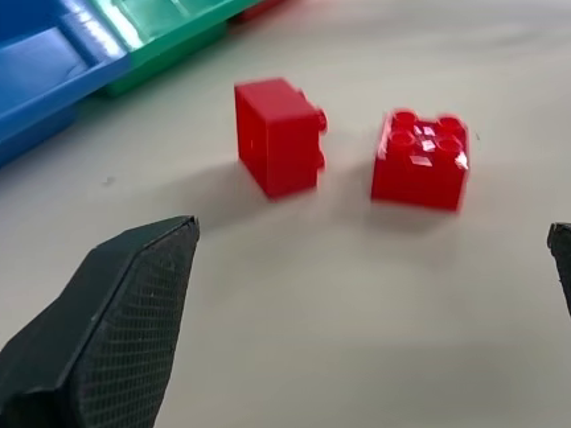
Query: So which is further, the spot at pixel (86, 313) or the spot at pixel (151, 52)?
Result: The spot at pixel (151, 52) is deeper.
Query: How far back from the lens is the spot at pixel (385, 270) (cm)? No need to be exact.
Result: Roughly 16 centimetres from the viewpoint.
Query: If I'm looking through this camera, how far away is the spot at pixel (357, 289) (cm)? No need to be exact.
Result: The depth is 15 centimetres.
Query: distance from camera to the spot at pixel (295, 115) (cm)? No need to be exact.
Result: Looks like 17 centimetres.
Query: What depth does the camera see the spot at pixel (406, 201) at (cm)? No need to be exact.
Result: Roughly 18 centimetres.
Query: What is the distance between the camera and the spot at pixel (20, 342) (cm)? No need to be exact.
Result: That's 6 centimetres.
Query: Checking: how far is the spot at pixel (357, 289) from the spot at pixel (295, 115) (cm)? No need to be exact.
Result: 6 centimetres or so.
